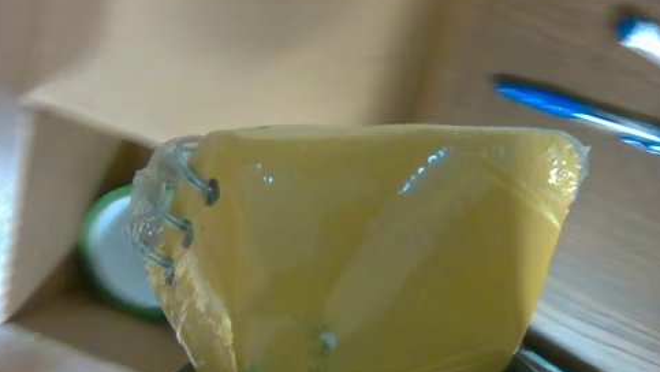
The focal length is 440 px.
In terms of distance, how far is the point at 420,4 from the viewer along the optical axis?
29.3 centimetres

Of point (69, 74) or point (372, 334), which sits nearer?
point (372, 334)

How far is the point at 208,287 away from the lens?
2.68 inches

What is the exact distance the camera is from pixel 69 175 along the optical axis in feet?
0.90

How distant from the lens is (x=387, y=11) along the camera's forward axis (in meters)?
0.21

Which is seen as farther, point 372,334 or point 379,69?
point 379,69

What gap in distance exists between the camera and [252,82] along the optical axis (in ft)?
0.72

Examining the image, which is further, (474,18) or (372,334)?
(474,18)

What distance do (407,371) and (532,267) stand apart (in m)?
0.03

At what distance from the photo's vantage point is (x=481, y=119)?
0.979 ft

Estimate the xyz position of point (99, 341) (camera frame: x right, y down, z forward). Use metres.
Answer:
(-0.140, 0.095, 0.274)

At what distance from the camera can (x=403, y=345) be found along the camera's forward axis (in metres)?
0.07

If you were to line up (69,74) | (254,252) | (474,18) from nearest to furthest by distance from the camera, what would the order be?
(254,252) → (69,74) → (474,18)

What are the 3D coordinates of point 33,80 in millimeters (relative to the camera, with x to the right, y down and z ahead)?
(-149, -53, 234)

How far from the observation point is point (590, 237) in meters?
0.30

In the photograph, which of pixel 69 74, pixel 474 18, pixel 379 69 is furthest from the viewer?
pixel 474 18

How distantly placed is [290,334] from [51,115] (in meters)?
0.23

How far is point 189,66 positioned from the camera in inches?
8.77

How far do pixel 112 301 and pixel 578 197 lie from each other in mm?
328

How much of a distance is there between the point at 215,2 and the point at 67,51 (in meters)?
0.08

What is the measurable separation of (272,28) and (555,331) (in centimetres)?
28.4

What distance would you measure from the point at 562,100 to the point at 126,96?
25.9cm

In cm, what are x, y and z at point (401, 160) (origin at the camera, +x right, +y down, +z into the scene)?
(1.1, -0.4, 6.7)
